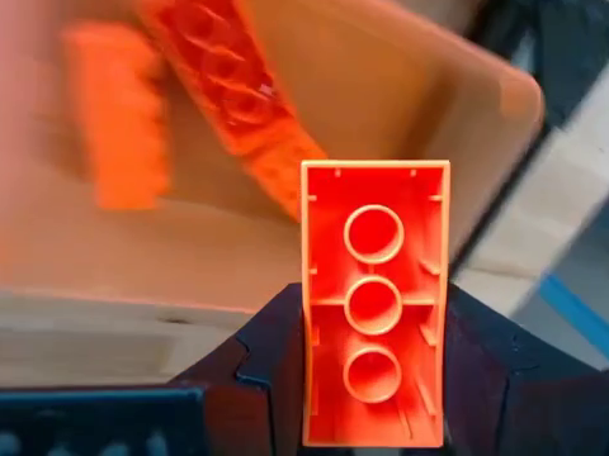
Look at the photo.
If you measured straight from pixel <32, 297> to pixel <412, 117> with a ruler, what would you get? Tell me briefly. Close to 8.9 inches.
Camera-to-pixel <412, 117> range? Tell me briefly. It's about 8.7 inches away.
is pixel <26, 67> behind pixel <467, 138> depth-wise No.
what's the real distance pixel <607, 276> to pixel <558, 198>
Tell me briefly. Roughly 81.6 inches in a straight line.
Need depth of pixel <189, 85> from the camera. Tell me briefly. About 6.4 inches.
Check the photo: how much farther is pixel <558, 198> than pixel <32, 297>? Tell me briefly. Pixel <558, 198> is 2.5 inches farther back.
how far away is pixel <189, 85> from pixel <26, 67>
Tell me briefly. Close to 2.6 inches.
